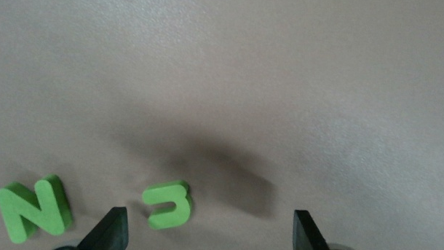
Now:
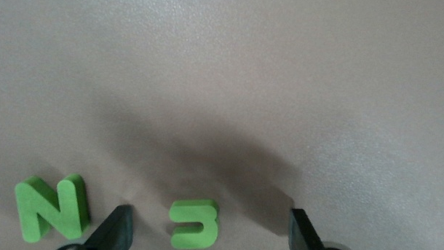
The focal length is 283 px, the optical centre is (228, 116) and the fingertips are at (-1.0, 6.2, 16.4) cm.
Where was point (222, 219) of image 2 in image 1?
[194, 197]
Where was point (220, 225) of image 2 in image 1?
[193, 203]
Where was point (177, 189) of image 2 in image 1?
[150, 176]
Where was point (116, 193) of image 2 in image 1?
[92, 187]
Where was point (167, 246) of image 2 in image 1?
[143, 228]
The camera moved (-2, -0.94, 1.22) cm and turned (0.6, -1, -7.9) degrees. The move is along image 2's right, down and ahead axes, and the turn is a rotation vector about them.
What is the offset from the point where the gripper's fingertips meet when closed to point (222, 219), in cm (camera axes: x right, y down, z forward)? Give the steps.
Match in image 1: (194, 197)
Lens distortion: small
Without the rotation = (194, 197) rotated by (-0.6, 1, 7.9) degrees = (188, 195)
Disparity in x = 188 − 222 = -34 px
Pixels from centre = 188 − 228 = -40 px
Depth = (focal length × move right − pixels from centre × move ahead) ÷ disparity = (283 × (-2) − (-40) × 1.22) ÷ (-34) = (-566 − (-48.8)) ÷ (-34) = -517.2 ÷ (-34) = 15.2 cm
Right of the camera = (x − centre x) × depth ÷ focal length = (222 − 228) × 15.2 ÷ 283 = -0.3 cm
Down from the camera = (y − centre y) × depth ÷ focal length = (219 − 116) × 15.2 ÷ 283 = 5.5 cm
From the fingertips = (right, down, depth) − fingertips = (-0.3, 5.5, 15.2) − (-1.0, 6.2, 16.4) = (0.7, -0.7, -1.2) cm
Between the fingers? yes
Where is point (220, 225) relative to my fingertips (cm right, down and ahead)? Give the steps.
Match in image 1: (193, 203)
Lens distortion: small
Without the rotation = (193, 203) rotated by (-0.6, 1, 7.9) degrees = (186, 201)
Disparity in x = 186 − 220 = -34 px
Pixels from centre = 186 − 228 = -42 px
Depth = (focal length × move right − pixels from centre × move ahead) ÷ disparity = (283 × (-2) − (-42) × 1.22) ÷ (-34) = (-566 − (-51.24)) ÷ (-34) = -514.76 ÷ (-34) = 15.1 cm
Right of the camera = (x − centre x) × depth ÷ focal length = (220 − 228) × 15.1 ÷ 283 = -0.4 cm
Down from the camera = (y − centre y) × depth ÷ focal length = (225 − 116) × 15.1 ÷ 283 = 5.8 cm
From the fingertips = (right, down, depth) − fingertips = (-0.4, 5.8, 15.1) − (-1.0, 6.2, 16.4) = (0.6, -0.4, -1.3) cm
Between the fingers? yes
